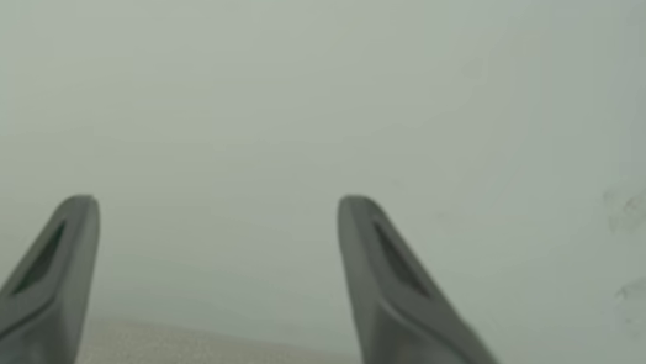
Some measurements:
Camera distance of the spot at <636, 5>?
(a) 114 mm (b) 200 mm (c) 351 mm (d) 615 mm

d

What's the distance from my viewpoint to the spot at <254, 269>?
(a) 664 mm (b) 375 mm (c) 212 mm

a

How far away does the spot at <388, 318> sit from the point where this was shot?
(a) 404 mm (b) 85 mm (c) 185 mm (d) 879 mm

b

What's the depth of the spot at <68, 232> in this frame?
(a) 432 mm (b) 200 mm (c) 43 mm (d) 92 mm

d

